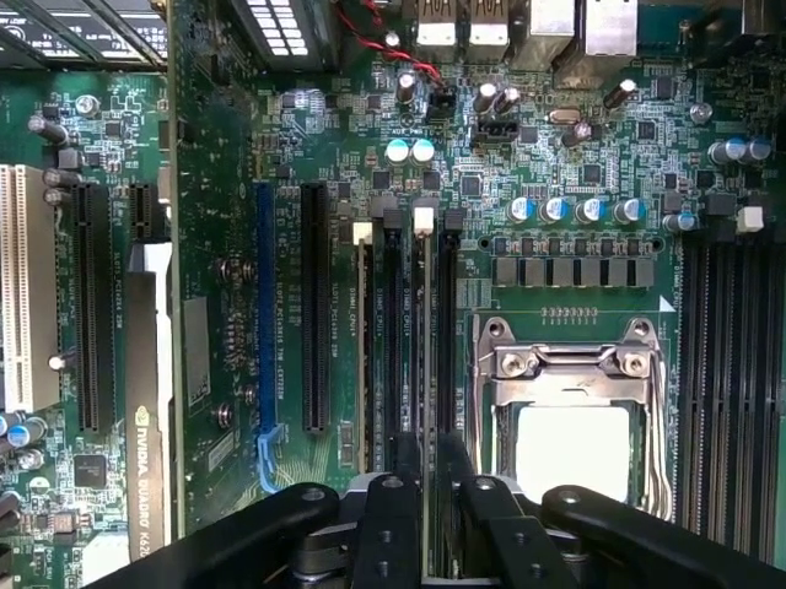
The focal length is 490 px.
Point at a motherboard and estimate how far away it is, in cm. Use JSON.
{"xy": [579, 161], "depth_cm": 18.1}
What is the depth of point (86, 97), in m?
0.174
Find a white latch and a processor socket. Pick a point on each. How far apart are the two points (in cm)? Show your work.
White latch: at (362, 232), depth ≈ 16.1 cm
Processor socket: at (570, 417), depth ≈ 17.9 cm
Offset in the image plane ≈ 10.1 cm
Depth offset = 17.9 - 16.1 = 1.8 cm
Straight-line distance = √(offset in the image plane² + depth offset²) = √(10.1² + 1.8²) = 10.3 cm
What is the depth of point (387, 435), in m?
0.181
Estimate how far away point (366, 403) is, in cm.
17.9
